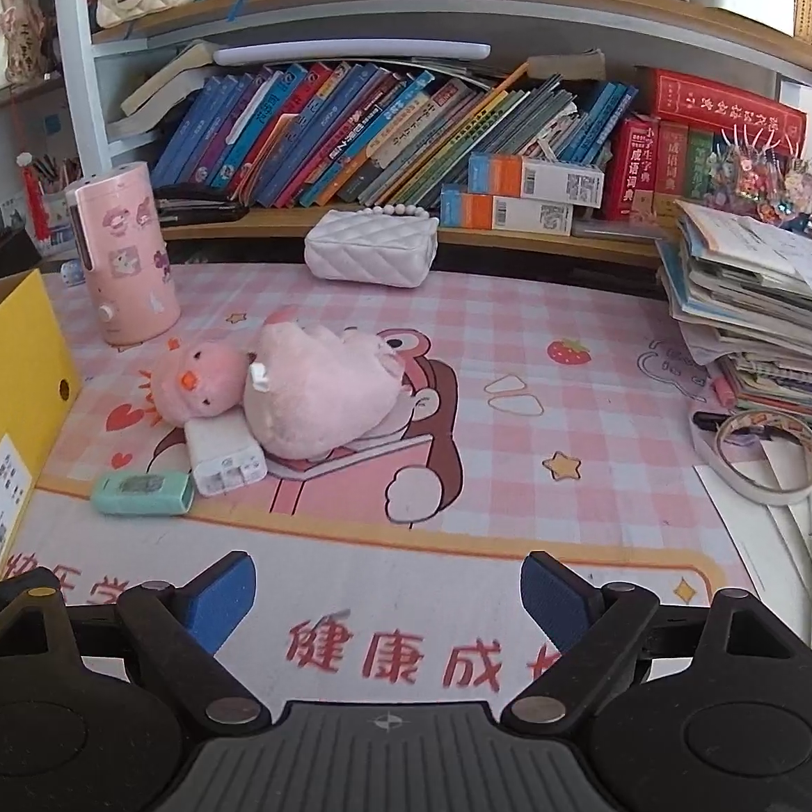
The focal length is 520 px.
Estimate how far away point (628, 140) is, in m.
0.459
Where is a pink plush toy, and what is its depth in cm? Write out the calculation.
Pixel: (316, 389)
Opposite edges: (311, 457), (332, 333)
Size in the image = sqrt((332 - 311)^2 + (457 - 333)^2) = 126 px
Physical size ≈ 7.5 cm
Depth = focal length * physical size / size in the image = 520 * 7.5 / 126 = 31.0 cm
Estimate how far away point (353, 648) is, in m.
0.228
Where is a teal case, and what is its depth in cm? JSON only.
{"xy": [131, 493], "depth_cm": 28.0}
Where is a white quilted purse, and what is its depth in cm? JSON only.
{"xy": [370, 248], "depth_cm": 46.6}
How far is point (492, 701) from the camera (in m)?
0.204
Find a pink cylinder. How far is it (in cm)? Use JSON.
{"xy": [123, 248], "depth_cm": 39.0}
